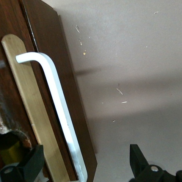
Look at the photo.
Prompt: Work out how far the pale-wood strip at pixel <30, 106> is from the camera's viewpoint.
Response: roughly 14.6 centimeters

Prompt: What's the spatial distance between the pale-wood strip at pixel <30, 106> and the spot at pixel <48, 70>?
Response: roughly 4.0 centimeters

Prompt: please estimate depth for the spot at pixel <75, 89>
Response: roughly 29.2 centimeters

